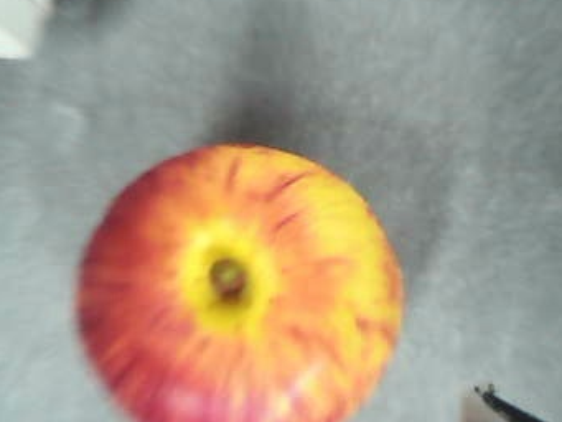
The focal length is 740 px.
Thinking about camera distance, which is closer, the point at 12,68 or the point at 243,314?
the point at 243,314

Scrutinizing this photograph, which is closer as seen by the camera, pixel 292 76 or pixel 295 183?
pixel 295 183

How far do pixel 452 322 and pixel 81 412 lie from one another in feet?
0.364

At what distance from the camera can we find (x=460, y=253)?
213mm

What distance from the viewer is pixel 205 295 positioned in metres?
0.155

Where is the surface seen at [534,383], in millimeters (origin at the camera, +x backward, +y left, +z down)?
(-208, -69, 47)

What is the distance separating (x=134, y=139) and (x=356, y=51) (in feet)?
0.228

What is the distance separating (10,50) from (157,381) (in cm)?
9.6

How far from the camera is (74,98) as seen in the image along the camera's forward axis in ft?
0.735

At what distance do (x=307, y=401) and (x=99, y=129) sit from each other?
113mm

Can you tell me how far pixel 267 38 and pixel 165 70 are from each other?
0.032 metres

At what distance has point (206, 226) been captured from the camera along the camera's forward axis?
0.155 metres

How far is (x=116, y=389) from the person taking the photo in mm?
155

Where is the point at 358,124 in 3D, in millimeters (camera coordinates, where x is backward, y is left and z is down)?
(-218, -22, -25)

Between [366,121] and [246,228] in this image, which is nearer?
[246,228]

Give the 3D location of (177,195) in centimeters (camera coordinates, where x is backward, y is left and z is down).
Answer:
(-15.9, 2.2, -0.3)

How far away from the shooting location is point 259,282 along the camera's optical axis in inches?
6.05

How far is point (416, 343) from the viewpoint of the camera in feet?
0.692

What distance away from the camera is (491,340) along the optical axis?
0.210m

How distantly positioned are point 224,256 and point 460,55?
0.103m

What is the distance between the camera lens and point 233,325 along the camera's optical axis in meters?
0.152
